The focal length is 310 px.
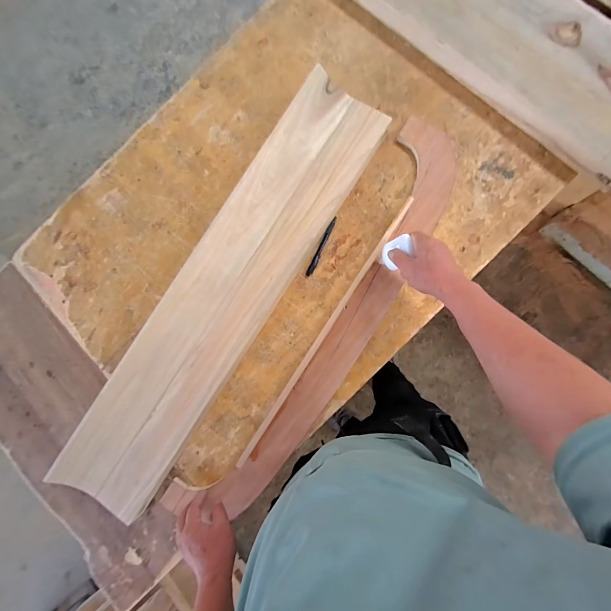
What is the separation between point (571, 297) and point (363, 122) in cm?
133.8

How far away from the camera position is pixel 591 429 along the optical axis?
0.267m

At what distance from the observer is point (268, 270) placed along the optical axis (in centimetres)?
58.3

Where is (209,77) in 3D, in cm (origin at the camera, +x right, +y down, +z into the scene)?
(-21.9, -51.9, 70.2)

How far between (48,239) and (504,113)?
1.005m

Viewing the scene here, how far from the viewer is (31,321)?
0.662 metres

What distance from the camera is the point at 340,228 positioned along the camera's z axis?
62.8 centimetres

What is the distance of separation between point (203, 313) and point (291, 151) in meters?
0.350

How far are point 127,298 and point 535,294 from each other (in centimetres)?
149.5

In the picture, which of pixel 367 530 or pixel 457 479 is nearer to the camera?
pixel 367 530

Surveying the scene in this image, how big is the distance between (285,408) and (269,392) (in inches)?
1.73

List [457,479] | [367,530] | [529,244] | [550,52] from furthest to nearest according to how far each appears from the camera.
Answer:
[529,244] → [550,52] → [457,479] → [367,530]

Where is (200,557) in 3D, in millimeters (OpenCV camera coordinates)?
(-162, 386, 474)

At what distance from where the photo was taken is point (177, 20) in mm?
1679

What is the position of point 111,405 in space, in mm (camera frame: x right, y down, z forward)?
(-352, 181, 560)

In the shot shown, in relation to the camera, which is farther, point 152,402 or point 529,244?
point 529,244

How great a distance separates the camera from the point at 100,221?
0.685 meters

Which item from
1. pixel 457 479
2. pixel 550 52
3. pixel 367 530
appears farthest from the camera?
pixel 550 52

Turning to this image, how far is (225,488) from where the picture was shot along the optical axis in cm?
57.4

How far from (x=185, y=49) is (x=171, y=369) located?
1.847 meters

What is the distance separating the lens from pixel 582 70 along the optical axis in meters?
0.561

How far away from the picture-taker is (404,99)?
0.647 meters

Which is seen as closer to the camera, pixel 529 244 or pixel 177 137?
pixel 177 137
